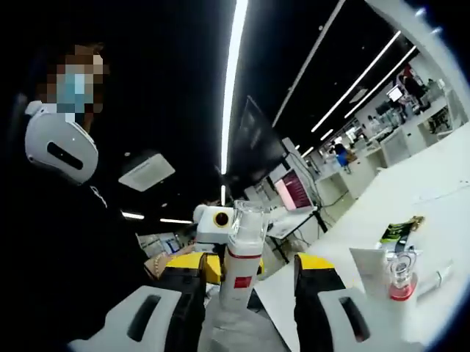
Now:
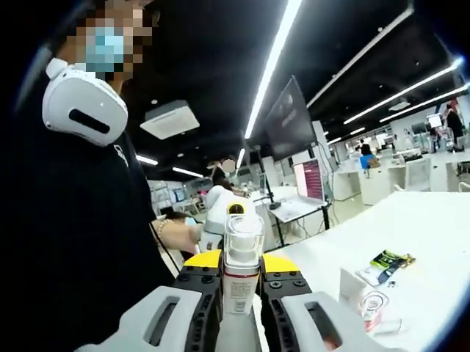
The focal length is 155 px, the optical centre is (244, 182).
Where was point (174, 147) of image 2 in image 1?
[156, 198]
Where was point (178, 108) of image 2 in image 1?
[151, 157]
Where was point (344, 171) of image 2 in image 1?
[325, 176]
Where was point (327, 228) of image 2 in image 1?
[325, 230]
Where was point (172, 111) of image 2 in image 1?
[146, 161]
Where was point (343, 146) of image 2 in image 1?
[317, 154]
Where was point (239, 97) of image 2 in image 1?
[207, 134]
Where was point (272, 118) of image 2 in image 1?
[240, 143]
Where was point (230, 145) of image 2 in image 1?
[210, 185]
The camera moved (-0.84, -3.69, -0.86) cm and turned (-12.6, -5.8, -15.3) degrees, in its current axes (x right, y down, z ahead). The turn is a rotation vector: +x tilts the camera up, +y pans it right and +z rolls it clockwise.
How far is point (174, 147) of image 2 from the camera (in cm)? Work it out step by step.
In image 1: (156, 198)
Lens distortion: too large to triangulate
Depth ≈ 445.1 cm
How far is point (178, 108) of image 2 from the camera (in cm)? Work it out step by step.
In image 1: (151, 157)
Lens distortion: too large to triangulate
Depth ≈ 223.7 cm
